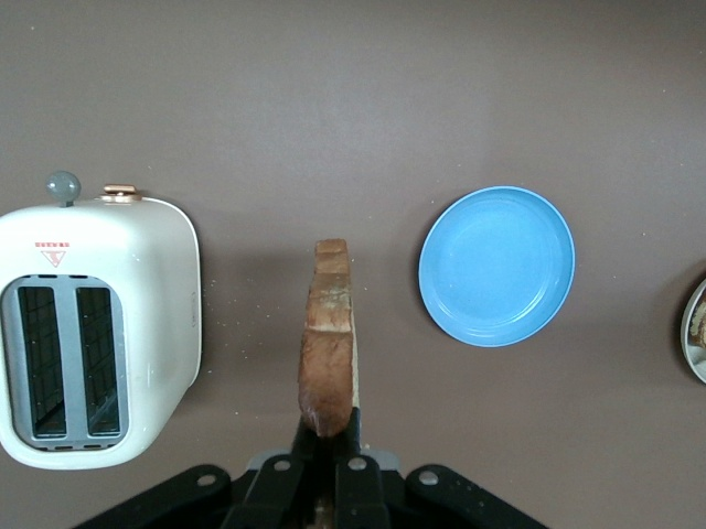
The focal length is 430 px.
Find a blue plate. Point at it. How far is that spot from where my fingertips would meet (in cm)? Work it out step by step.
Where the fingertips would meet: at (330, 430), depth ≈ 16.4 cm
Blue plate: at (498, 267), depth ≈ 53.4 cm
Ahead = object depth − fingertip depth = 53.4 − 16.4 = 37.0 cm
Right of the fingertips ≈ 18.7 cm
Down from the fingertips ≈ -6.5 cm
Straight-line distance = √(ahead² + right² + down²) = √(37.0² + 18.7² + (-6.5)²) = 42.0 cm
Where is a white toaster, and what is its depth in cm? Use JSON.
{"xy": [95, 330], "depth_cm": 35.6}
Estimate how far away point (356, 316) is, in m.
0.531
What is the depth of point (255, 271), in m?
0.505
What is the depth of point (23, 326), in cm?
33.6
